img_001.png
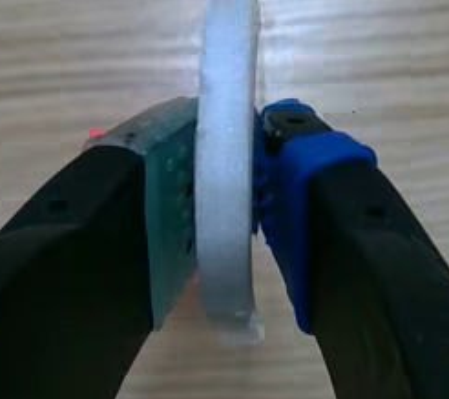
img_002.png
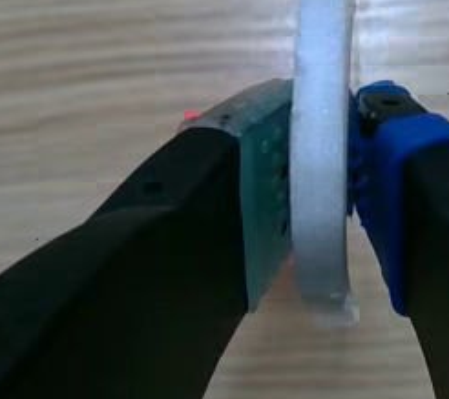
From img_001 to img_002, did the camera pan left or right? left
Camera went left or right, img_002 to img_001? right
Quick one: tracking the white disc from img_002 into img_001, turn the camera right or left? left
